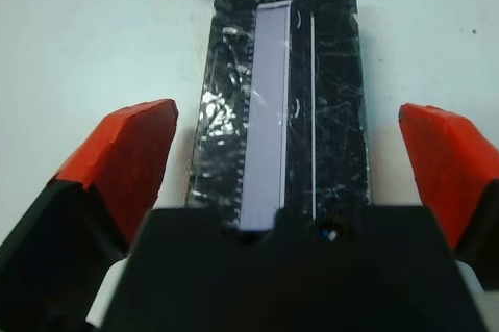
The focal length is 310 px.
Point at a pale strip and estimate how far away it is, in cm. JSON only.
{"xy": [266, 106], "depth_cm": 10.4}
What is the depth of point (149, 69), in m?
0.140
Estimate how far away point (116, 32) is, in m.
0.149
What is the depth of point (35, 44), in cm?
14.8
